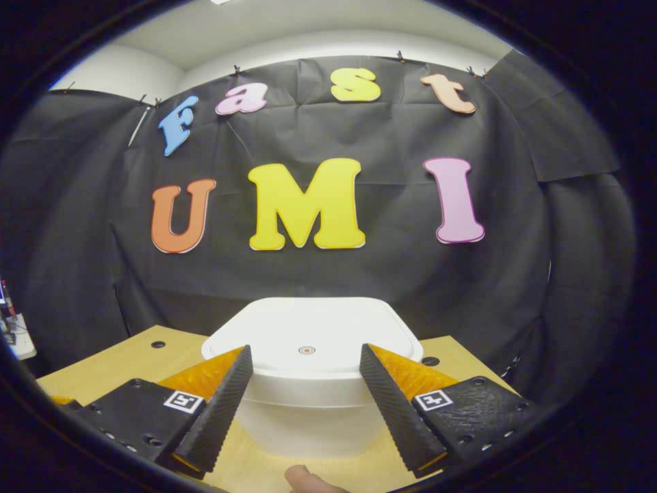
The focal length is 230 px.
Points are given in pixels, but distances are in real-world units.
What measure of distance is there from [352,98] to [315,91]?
145 millimetres

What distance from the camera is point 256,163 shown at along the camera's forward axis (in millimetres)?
646

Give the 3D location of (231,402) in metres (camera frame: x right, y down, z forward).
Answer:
(-0.049, 0.095, 0.079)

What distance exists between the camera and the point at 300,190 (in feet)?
2.065

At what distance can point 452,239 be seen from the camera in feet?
1.863

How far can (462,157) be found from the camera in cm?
55.3

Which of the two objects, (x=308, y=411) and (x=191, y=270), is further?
(x=191, y=270)

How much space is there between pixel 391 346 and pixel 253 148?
75.0 cm

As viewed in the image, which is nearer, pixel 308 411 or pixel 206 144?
pixel 308 411

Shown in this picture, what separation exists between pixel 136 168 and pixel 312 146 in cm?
82.5

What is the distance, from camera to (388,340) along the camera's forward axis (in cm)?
18.1

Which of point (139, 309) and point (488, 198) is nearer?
point (488, 198)

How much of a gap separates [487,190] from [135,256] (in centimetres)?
134.7

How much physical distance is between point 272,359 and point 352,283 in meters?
0.493

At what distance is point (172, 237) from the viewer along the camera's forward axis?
25.71 inches

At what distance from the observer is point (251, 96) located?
65.0cm

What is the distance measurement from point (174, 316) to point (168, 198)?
0.531 m

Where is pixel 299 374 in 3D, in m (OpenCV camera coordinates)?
(-0.019, 0.105, 0.132)

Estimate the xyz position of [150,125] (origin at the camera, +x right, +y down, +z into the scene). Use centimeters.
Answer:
(-87.8, -72.7, 65.2)

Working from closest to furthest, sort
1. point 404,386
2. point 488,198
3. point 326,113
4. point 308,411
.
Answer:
point 404,386
point 308,411
point 488,198
point 326,113

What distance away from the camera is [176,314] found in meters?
0.654

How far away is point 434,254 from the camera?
586mm

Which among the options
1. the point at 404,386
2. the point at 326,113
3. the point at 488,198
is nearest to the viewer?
the point at 404,386
